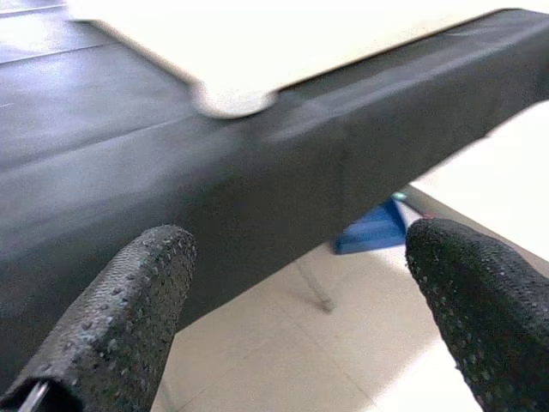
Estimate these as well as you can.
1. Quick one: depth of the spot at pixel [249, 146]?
23 cm
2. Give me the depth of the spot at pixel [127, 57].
34 cm
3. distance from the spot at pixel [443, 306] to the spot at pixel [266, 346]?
84 cm
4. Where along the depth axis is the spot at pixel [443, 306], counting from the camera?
8 cm
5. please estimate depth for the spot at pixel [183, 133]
23 cm
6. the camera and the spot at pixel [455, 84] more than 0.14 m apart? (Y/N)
Y
